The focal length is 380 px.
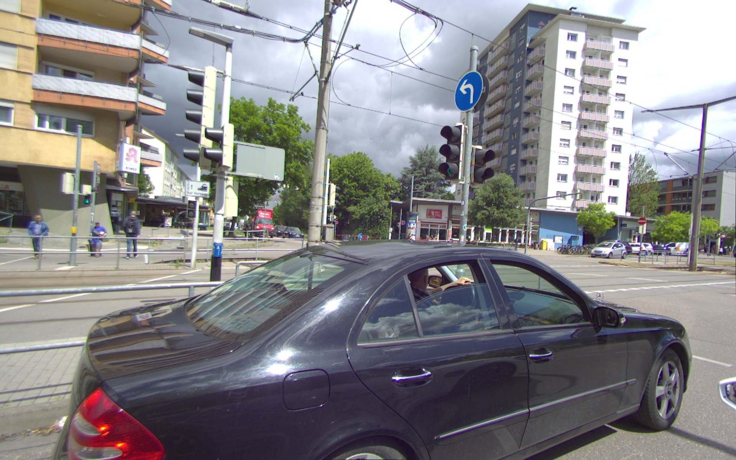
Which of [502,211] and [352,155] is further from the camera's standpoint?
[352,155]

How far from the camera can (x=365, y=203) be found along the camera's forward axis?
5814 centimetres

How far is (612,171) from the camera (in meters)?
63.3

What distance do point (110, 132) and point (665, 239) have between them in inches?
2599

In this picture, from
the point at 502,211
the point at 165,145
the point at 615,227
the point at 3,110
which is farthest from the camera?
the point at 165,145

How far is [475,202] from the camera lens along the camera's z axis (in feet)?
157

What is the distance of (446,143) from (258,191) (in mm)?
23445

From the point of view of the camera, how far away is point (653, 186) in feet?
254

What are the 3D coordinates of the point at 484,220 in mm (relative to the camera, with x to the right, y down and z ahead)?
(14370, -1427, 47775)

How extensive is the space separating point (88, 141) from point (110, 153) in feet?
3.68

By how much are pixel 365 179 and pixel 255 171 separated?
182 ft

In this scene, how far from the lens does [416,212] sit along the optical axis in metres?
57.2

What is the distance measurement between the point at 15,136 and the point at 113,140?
13.8 feet

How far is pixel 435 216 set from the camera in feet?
186

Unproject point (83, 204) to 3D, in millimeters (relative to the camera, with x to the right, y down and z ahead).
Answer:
(-16464, -1532, 21637)

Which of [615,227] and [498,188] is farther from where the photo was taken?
[615,227]

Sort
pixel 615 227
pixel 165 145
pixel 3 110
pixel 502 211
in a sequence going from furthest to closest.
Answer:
pixel 165 145
pixel 615 227
pixel 502 211
pixel 3 110

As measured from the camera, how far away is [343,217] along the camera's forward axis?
6239 centimetres

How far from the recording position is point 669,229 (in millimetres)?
54670

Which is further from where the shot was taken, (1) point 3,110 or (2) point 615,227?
(2) point 615,227

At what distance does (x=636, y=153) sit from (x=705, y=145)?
68.4m

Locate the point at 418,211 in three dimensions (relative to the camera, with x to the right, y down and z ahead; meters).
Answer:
(7.29, -3.15, 57.20)

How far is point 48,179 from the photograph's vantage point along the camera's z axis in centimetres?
2100
